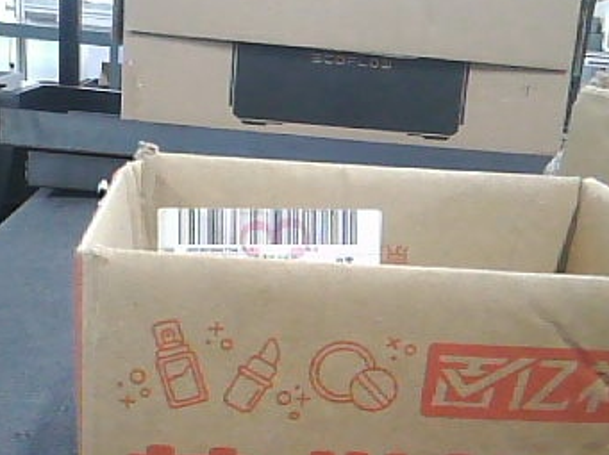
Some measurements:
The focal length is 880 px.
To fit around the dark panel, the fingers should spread 7.1 cm.
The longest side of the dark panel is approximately 23.4 cm.
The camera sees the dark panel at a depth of 88.8 cm.
